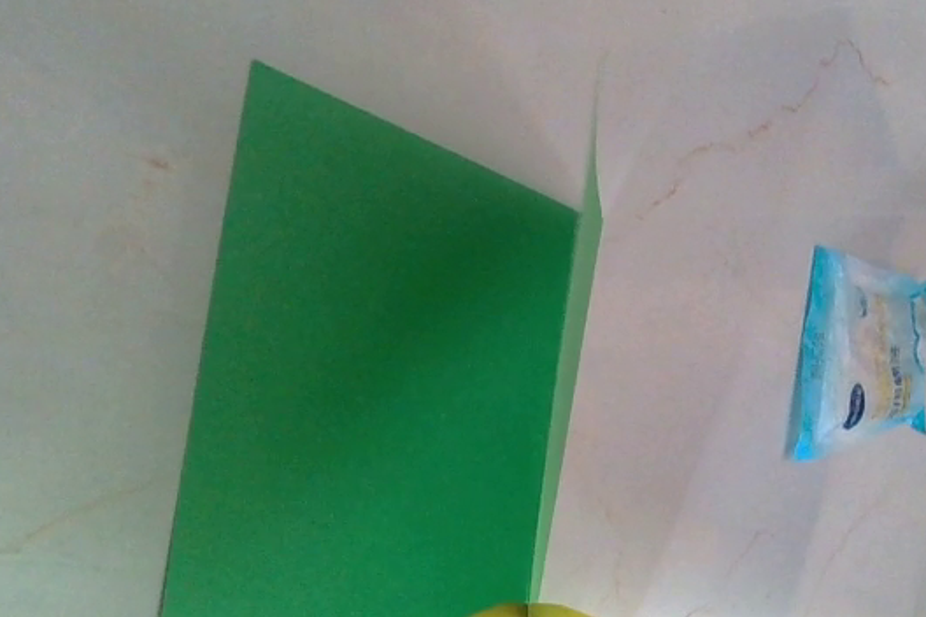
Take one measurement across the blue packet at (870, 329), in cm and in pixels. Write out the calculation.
Real span ≈ 8.9 cm
Opposite edges: (856, 441), (879, 267)
Span in pixels = √((879 − 856)² + (441 − 267)²) = 176 px
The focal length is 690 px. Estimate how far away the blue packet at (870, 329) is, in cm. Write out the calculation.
Depth = focal length × real span / span in pixels = 690 × 8.9 / 176 = 34.9 cm
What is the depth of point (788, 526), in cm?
32.4
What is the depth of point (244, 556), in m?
0.12
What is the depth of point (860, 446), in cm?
39.0
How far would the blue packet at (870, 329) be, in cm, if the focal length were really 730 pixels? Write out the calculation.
Depth = focal length × real span / span in pixels = 730 × 8.9 / 176 = 36.9 cm
